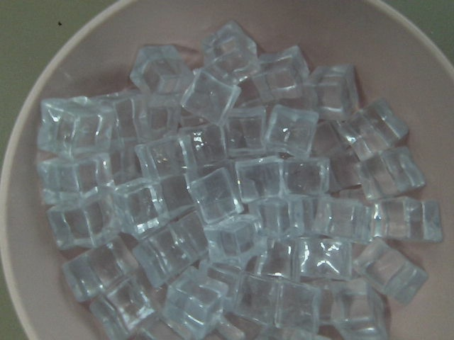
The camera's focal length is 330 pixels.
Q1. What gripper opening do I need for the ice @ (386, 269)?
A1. 2.4 centimetres

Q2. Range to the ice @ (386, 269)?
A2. 18.6 centimetres

